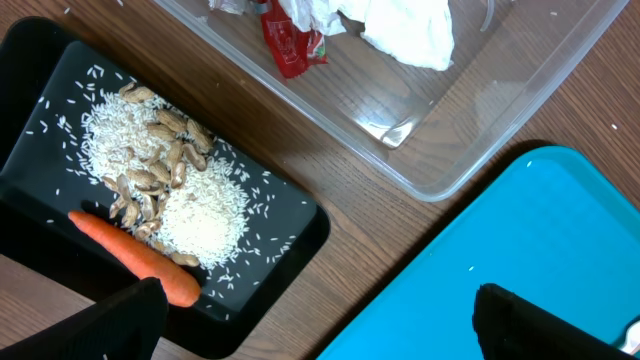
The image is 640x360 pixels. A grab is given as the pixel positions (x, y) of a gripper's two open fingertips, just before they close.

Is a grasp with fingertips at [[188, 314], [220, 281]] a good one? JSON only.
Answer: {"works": false, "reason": "slips"}

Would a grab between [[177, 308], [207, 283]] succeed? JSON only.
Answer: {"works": false, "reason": "off_balance"}

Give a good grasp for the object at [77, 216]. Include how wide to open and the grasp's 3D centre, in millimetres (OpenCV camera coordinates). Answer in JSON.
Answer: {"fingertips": [[131, 274], [154, 235]], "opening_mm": 49, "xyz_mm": [-168, 70, 303]}

